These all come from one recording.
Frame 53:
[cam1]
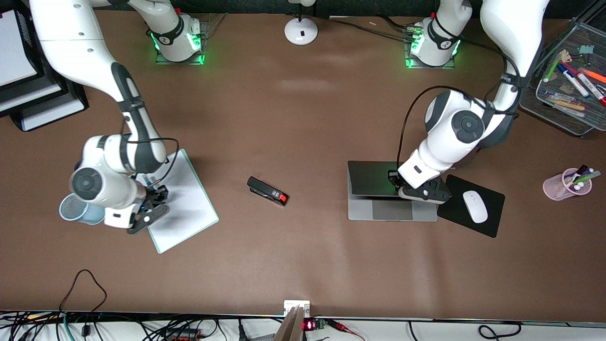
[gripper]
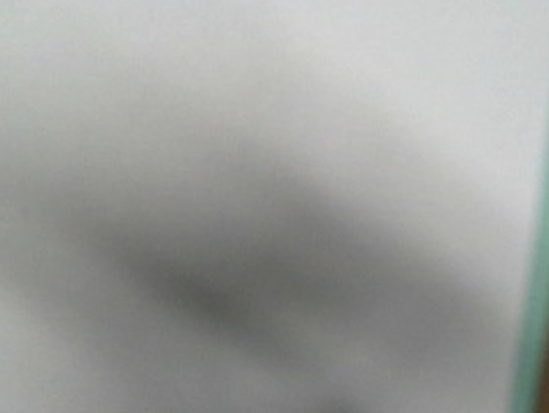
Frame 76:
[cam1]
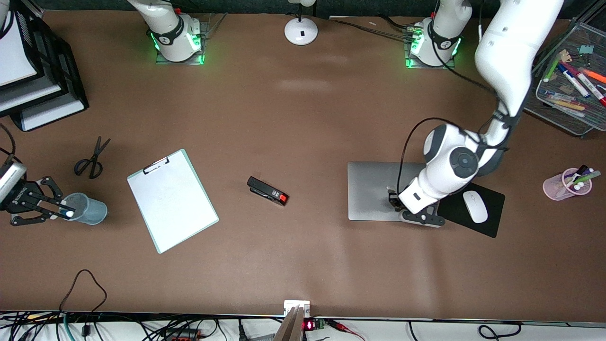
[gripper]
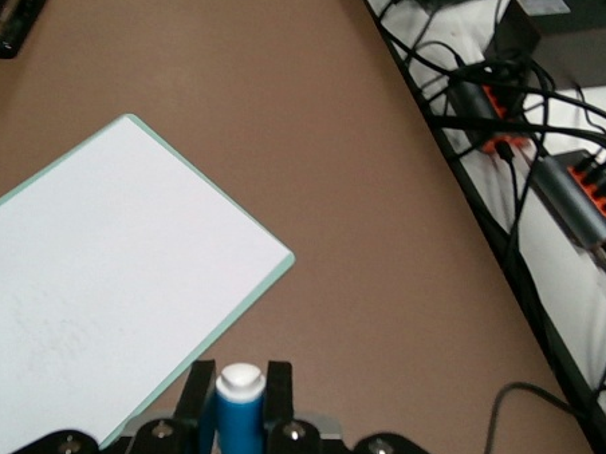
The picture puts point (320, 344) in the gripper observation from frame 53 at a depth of 19.8cm.
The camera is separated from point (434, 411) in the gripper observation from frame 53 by 19.9cm.
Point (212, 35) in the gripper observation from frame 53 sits 19.3cm from the camera.
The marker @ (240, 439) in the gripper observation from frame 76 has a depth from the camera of 15.7cm.
